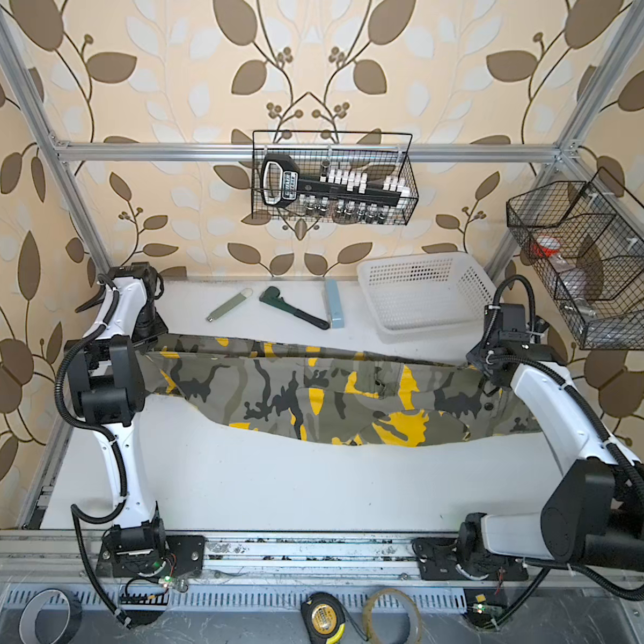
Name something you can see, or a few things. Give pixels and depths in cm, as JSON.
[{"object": "pale green utility knife", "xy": [228, 305], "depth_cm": 116.4}, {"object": "aluminium base rail", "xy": [8, 559], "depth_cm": 76.5}]
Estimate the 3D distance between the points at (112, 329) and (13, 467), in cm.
46.6
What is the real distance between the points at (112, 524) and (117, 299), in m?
0.370
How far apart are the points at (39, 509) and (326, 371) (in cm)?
68.2
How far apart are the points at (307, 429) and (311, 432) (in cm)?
1.2
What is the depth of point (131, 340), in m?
0.872
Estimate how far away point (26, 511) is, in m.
0.862
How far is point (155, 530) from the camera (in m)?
0.677
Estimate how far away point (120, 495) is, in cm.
62.4
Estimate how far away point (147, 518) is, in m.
0.653
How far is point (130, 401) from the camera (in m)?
0.590
